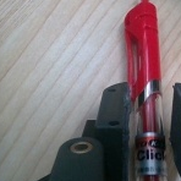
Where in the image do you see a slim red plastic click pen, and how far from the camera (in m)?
[144,66], 0.098 m

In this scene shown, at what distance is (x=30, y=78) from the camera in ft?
0.412

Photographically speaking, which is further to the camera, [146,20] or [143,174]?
[146,20]

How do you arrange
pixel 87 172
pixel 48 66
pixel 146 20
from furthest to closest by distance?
1. pixel 48 66
2. pixel 146 20
3. pixel 87 172

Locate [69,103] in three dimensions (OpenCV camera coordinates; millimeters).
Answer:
(-9, 6, 118)

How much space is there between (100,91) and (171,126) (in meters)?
0.039

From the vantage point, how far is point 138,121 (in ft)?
0.304

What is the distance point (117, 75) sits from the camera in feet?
0.399

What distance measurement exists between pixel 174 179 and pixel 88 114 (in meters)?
0.045

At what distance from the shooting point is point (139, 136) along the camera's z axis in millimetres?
89

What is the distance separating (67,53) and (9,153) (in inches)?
2.05

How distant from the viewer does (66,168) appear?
0.206ft

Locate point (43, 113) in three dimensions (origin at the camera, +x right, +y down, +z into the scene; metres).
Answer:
(-0.020, 0.010, 0.117)

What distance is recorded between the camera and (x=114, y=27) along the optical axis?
0.135m

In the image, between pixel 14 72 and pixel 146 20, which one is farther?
pixel 14 72

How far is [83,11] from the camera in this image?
14.2 centimetres

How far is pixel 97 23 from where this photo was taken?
0.451 ft

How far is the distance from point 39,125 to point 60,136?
0.010 metres
